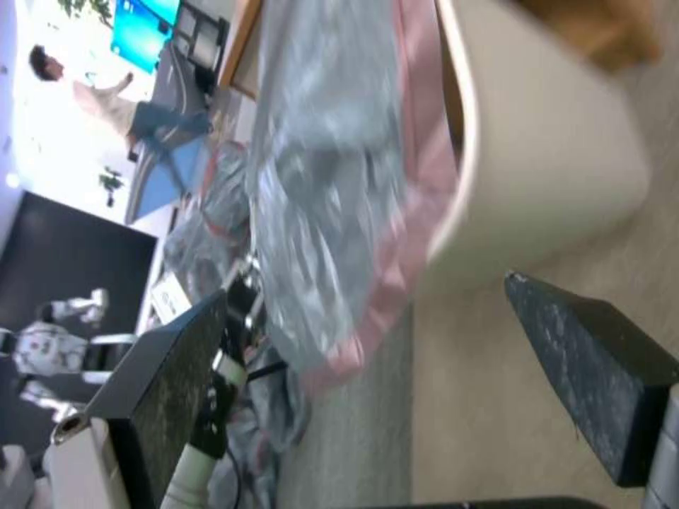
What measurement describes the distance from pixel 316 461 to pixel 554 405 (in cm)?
58.9

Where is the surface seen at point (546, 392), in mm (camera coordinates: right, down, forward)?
(262, 130, 440)

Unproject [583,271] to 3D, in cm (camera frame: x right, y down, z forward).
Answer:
(31.4, 1.5, 44.5)

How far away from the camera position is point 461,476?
51.1cm

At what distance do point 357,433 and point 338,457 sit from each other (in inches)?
3.09

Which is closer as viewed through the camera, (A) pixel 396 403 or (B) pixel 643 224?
(B) pixel 643 224

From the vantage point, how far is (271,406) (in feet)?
2.972

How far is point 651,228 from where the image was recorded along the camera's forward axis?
1.294ft

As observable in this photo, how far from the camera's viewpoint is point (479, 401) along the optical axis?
1.687ft

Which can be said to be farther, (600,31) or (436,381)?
(436,381)

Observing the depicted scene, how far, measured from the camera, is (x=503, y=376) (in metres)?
0.493

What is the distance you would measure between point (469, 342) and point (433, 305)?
0.100 metres

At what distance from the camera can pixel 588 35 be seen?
0.436 meters

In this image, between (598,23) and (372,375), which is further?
(372,375)

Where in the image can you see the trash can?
[551,163]

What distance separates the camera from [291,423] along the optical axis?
3.023 ft

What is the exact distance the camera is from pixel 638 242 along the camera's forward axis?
40.2cm

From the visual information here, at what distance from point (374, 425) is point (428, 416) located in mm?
152
